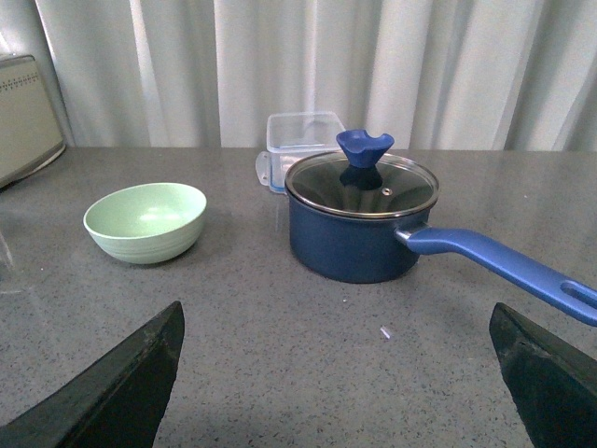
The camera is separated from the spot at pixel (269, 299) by 38.1 centimetres.
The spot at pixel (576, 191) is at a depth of 60.8 centimetres.
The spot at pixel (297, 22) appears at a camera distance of 67.0 centimetres.
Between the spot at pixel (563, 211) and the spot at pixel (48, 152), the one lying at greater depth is the spot at pixel (48, 152).
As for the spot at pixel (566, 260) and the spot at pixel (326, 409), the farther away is the spot at pixel (566, 260).
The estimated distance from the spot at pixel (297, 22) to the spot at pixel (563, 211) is 54.3 centimetres.
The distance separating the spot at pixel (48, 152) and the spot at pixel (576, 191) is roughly 94.7 centimetres.
